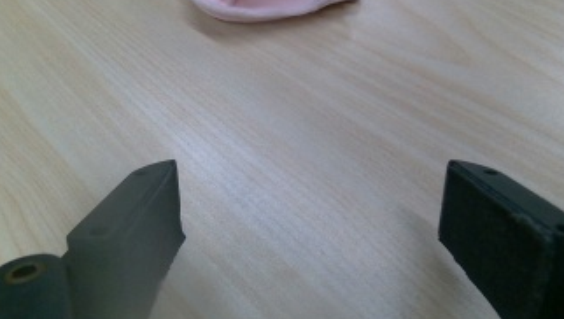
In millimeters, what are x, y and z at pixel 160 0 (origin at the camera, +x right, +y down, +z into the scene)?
(-57, -74, 177)

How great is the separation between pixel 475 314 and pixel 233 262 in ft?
0.23

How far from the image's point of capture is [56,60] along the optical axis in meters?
0.16

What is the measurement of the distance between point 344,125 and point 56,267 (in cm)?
10.0

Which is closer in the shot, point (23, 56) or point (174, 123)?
point (174, 123)

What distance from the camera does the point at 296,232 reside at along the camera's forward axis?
11.8 centimetres

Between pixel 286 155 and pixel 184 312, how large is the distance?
0.06 m

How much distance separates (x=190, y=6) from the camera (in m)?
0.17

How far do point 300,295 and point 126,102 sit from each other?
3.84 inches

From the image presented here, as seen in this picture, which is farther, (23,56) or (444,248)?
(23,56)

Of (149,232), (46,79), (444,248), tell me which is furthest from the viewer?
(46,79)

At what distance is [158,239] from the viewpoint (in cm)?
8.2

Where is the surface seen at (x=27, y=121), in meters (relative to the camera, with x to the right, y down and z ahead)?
(-0.099, -0.015, 0.145)

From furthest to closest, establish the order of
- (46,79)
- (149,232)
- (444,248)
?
(46,79) → (444,248) → (149,232)

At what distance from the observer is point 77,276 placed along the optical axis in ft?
0.21

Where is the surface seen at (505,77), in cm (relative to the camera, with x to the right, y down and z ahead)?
(8.4, -3.1, 14.3)

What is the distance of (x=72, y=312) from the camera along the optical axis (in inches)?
2.13

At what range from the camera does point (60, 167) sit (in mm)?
134

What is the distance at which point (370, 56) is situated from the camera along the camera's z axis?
0.15 metres

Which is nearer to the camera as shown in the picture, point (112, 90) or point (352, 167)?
point (352, 167)

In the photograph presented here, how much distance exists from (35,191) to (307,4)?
5.03 inches

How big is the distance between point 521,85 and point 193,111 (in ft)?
0.40

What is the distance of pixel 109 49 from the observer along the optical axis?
6.40 inches
